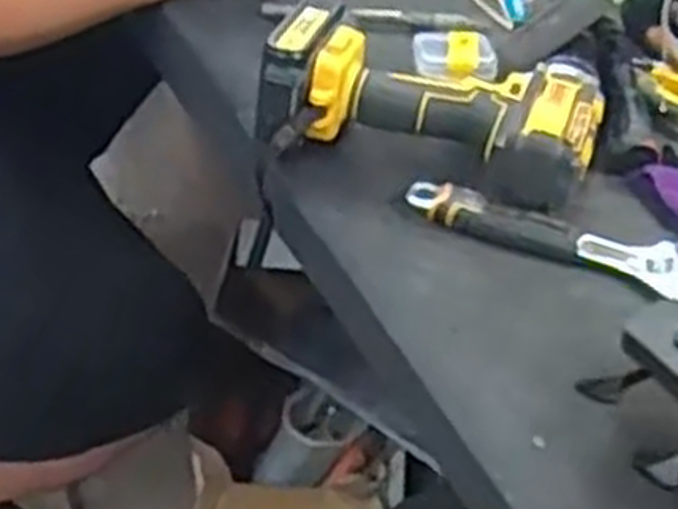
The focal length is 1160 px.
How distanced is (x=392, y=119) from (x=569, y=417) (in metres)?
0.235

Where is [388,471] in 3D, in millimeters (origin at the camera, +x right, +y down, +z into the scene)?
(53, 227, 1229)

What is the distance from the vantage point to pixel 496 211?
0.690 metres

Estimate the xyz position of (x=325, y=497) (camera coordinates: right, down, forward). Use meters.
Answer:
(-0.013, 0.252, 1.225)

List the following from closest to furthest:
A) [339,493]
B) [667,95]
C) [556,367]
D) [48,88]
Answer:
[556,367] < [667,95] < [339,493] < [48,88]

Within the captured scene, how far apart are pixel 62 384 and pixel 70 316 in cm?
6.3

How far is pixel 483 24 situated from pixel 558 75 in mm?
165

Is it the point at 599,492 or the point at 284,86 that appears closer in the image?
the point at 599,492

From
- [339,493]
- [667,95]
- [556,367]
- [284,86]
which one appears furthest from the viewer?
[339,493]

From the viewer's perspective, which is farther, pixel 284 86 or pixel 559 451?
pixel 284 86

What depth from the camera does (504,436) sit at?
58.6cm

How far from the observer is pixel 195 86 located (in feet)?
2.912

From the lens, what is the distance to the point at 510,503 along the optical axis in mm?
564

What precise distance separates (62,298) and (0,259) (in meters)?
0.061

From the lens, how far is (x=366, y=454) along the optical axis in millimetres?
1319

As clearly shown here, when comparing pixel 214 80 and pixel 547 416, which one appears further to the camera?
pixel 214 80

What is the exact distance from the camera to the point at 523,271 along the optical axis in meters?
0.674

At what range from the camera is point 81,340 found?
1031 millimetres

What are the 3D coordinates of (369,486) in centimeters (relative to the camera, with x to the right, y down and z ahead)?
(3.3, 24.2, 123.0)

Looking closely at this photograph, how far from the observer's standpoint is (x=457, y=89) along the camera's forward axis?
2.403 feet

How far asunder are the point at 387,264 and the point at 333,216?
5.1 centimetres

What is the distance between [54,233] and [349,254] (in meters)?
0.400

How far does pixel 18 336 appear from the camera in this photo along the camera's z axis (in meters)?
1.026
